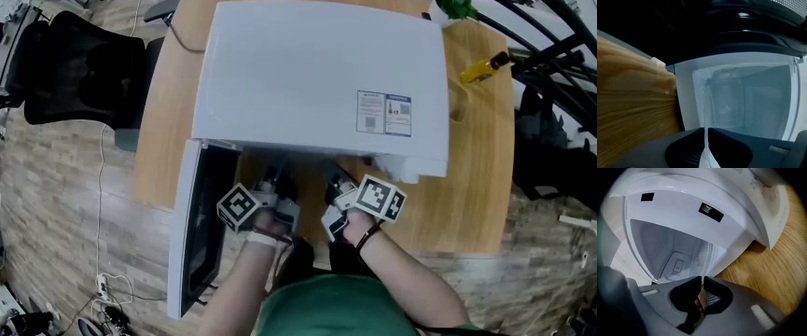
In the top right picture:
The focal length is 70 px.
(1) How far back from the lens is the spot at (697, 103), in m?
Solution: ~0.09 metres
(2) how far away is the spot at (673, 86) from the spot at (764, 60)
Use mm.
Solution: ~149 millimetres
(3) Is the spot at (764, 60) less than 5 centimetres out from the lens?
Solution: no
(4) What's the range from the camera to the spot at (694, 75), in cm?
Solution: ~9 centimetres
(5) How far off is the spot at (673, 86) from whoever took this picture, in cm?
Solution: ~11 centimetres
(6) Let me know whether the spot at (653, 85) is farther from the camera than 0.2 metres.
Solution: no
